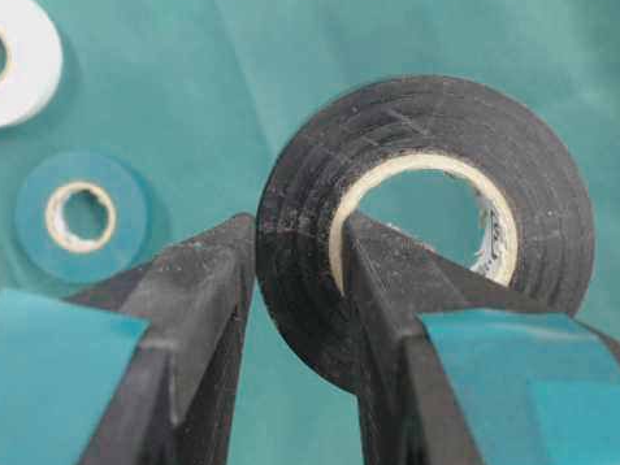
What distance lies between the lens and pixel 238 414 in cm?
47.6

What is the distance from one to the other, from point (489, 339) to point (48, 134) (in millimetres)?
407

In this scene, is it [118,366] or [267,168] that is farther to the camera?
[267,168]

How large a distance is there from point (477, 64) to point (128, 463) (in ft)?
1.329

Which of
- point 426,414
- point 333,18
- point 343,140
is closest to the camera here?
point 426,414

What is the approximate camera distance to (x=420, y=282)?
0.117 meters

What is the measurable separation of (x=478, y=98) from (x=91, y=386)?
0.317 feet

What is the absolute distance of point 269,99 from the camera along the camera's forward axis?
1.488 feet

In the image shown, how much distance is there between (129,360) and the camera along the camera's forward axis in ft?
0.294

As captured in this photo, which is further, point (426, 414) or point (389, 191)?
point (389, 191)

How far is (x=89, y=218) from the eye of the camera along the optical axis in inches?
18.21

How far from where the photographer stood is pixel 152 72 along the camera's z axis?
1.490 feet

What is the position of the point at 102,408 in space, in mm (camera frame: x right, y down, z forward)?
(-20, 17, 79)

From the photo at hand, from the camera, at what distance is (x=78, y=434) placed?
0.247 ft

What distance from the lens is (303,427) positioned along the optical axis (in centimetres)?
47.5

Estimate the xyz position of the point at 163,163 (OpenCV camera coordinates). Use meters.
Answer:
(-0.082, -0.039, 0.460)

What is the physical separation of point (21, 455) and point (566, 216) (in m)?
0.113

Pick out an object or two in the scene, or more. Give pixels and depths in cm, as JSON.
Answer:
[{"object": "sixth roll", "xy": [428, 222], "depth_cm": 45.9}]
